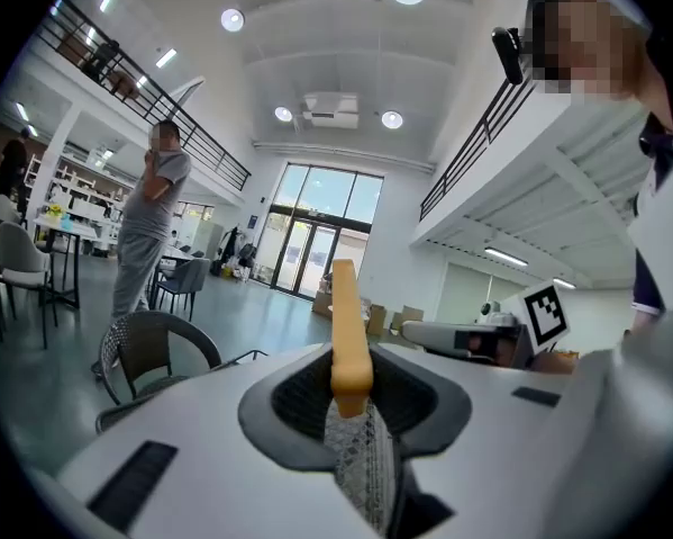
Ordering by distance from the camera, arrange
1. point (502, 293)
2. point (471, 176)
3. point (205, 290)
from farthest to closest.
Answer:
1. point (502, 293)
2. point (205, 290)
3. point (471, 176)

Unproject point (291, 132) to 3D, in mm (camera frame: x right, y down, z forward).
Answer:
(-1525, -4462, 4515)

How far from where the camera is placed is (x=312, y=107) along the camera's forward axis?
10.935 feet

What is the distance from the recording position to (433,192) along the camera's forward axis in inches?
138.65

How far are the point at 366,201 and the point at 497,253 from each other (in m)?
3.482

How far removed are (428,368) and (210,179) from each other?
5.487 m

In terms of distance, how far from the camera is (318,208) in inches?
190.03

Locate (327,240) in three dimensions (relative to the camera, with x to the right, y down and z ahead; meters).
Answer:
(-0.259, -0.833, 4.768)

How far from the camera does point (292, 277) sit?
4813 mm

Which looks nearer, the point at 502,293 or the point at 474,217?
the point at 474,217

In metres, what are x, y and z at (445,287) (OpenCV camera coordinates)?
(2.855, 0.498, 3.960)

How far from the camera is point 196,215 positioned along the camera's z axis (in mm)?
4543

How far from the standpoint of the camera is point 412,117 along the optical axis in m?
3.115

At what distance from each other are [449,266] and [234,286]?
5.523 meters

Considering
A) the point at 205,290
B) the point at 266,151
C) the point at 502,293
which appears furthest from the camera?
the point at 266,151

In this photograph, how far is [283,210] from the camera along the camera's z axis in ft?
16.307

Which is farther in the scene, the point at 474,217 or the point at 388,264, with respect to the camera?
the point at 388,264

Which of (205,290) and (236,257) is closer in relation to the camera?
(205,290)

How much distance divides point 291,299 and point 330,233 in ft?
6.974

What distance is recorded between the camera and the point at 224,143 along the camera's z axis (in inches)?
140.02

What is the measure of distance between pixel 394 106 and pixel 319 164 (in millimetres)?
2746

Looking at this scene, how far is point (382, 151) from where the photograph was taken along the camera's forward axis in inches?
160.71

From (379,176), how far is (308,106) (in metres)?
2.784
